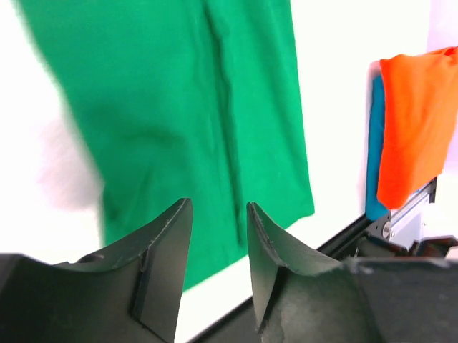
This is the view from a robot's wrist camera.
- How should I move, left or right, to get my gripper in line with the green cloth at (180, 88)?
- Left.
- how far do I still have to push forward to be even with the green cloth
- 11.3 cm.
